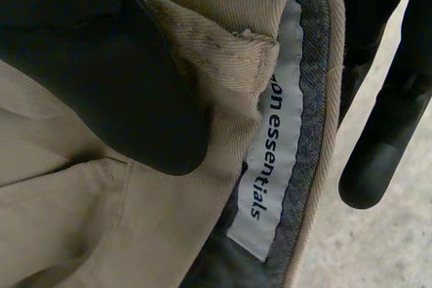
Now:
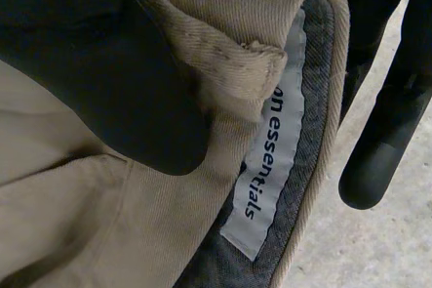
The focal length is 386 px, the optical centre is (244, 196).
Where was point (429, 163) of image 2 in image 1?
[398, 224]
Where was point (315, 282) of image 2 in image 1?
out of view
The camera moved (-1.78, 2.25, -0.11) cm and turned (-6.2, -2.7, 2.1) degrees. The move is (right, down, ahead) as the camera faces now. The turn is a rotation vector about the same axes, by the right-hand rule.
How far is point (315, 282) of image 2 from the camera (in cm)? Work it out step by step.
In image 1: out of view, so can't triangulate
Estimated depth ≈ 68.1 cm
